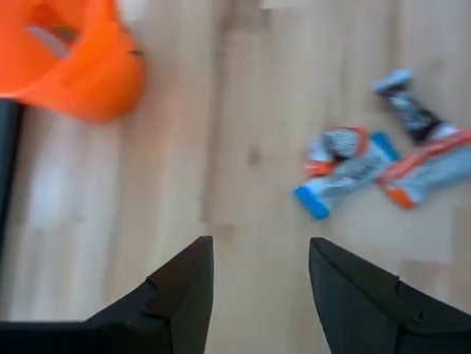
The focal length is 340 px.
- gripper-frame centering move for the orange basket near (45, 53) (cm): left 20.2, up 7.2
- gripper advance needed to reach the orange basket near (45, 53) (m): 0.276
